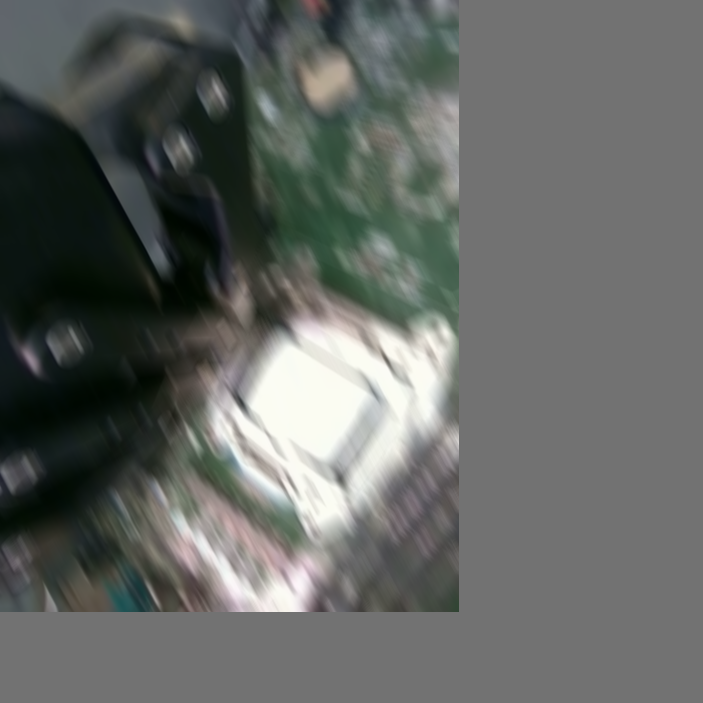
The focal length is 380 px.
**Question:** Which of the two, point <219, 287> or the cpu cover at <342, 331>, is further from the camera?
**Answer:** cpu cover at <342, 331>

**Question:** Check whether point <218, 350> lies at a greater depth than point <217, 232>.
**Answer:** yes

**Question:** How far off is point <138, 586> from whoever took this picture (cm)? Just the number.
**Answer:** 20.7

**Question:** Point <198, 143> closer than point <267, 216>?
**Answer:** yes

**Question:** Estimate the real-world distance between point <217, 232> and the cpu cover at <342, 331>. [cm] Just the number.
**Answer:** 7.1

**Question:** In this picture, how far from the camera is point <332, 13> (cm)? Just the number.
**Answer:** 13.4

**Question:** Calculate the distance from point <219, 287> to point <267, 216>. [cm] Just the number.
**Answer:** 5.2

